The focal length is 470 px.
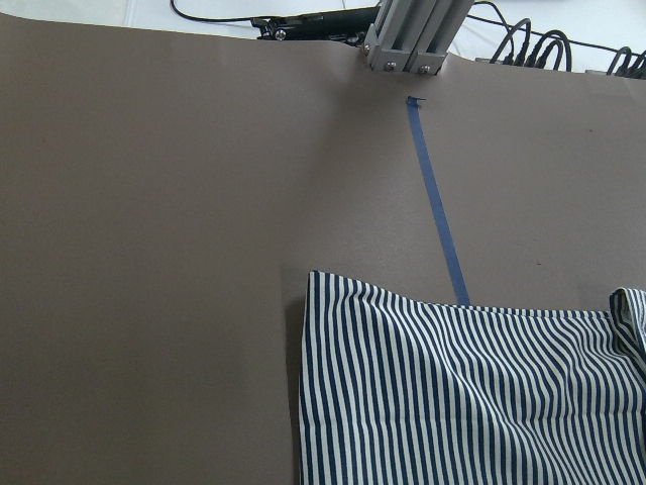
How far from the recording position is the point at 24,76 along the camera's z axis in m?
0.332

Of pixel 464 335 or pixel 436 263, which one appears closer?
pixel 464 335

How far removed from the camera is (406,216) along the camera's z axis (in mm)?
353

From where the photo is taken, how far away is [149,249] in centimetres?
29.6

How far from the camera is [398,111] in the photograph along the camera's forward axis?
0.401m

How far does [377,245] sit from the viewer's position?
0.336 meters

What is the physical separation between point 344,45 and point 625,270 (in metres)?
0.304

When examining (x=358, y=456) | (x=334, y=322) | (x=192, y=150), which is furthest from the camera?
(x=192, y=150)

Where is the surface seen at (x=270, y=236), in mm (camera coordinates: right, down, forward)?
(-36, -6, 319)

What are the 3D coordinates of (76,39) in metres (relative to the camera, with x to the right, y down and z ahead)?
(-0.189, -0.157, 0.358)

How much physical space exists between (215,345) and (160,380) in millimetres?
35

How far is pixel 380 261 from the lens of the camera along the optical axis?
331mm

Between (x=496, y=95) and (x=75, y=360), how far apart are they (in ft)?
1.327

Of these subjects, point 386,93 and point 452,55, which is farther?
point 452,55

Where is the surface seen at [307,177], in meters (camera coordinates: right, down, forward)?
(-0.012, -0.050, 0.349)

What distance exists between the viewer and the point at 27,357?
25.2cm

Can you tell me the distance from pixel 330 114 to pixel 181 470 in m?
0.274

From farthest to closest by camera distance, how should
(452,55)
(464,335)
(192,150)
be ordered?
(452,55)
(192,150)
(464,335)

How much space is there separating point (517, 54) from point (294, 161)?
1.249ft

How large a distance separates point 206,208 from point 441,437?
0.681 feet

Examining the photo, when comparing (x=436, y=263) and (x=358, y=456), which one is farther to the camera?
(x=436, y=263)

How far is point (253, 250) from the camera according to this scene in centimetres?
31.2

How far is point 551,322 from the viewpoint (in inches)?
13.22
